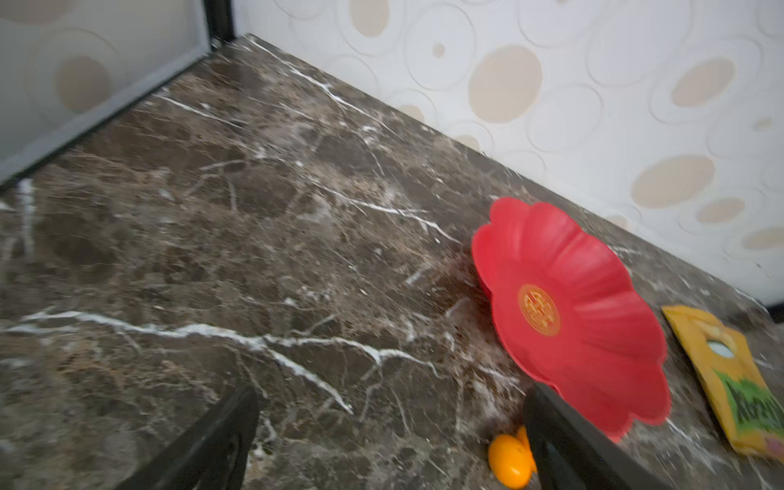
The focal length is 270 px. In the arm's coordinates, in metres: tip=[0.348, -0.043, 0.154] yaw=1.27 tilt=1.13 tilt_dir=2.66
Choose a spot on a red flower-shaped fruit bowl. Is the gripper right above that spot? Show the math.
Red flower-shaped fruit bowl: at (578, 329)
Going straight down, the gripper lands at: (318, 430)
Gap right in the image ≈ 0.309 m
Gap up in the image ≈ 0.106 m
Image right, in the arm's axes = (cos(yaw), sin(yaw)) = (cos(1.27), sin(1.27)) = (0.296, 0.955)
Image up, in the arm's axes = (-sin(yaw), cos(yaw)) = (-0.955, 0.296)
Move = gap right × image right + gap up × image up = 0.309 × (0.296, 0.955) + 0.106 × (-0.955, 0.296) = (-0.010, 0.326) m
New position = tip + move = (0.348, -0.043) + (-0.010, 0.326) = (0.338, 0.283) m
Distance to move = √((-0.010)² + 0.326²) = 0.326 m
Lined up (within 0.02 m)? 0.326 ≥ 0.02, so no
